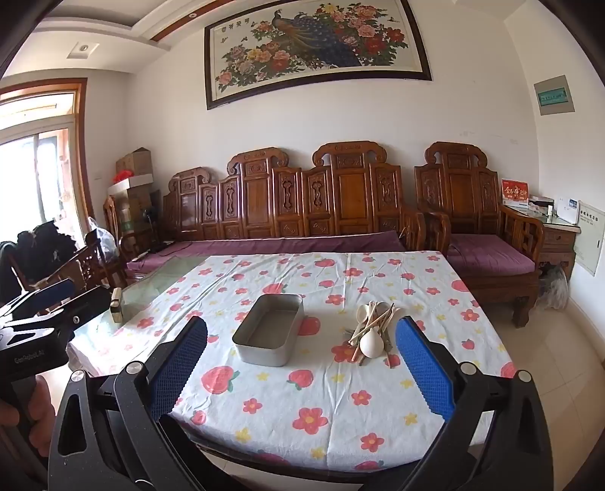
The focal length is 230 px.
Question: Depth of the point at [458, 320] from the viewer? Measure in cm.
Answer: 47.6

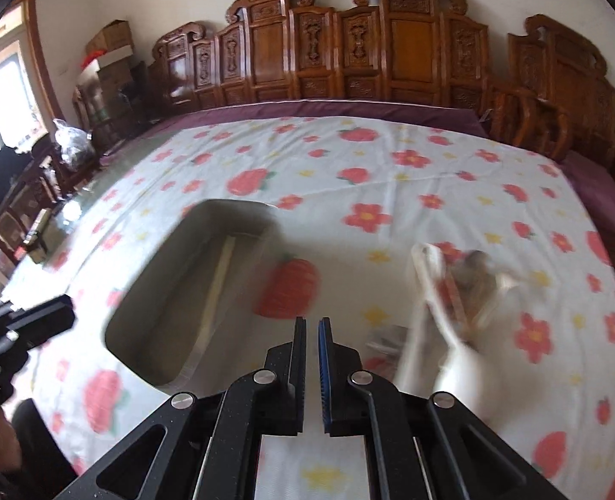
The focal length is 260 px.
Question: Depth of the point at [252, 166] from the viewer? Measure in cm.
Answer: 45.5

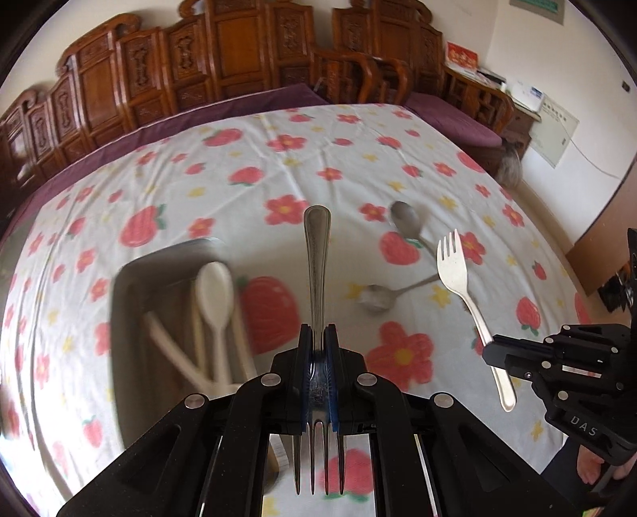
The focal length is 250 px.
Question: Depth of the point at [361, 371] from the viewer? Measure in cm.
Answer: 8.6

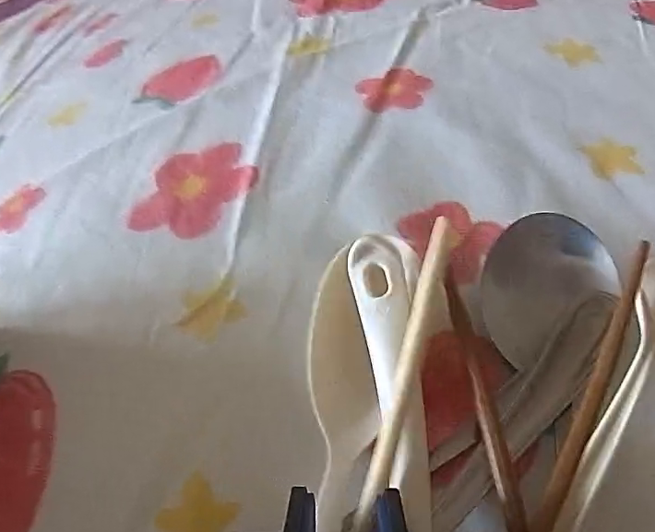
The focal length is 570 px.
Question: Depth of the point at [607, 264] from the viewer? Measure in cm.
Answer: 15.0

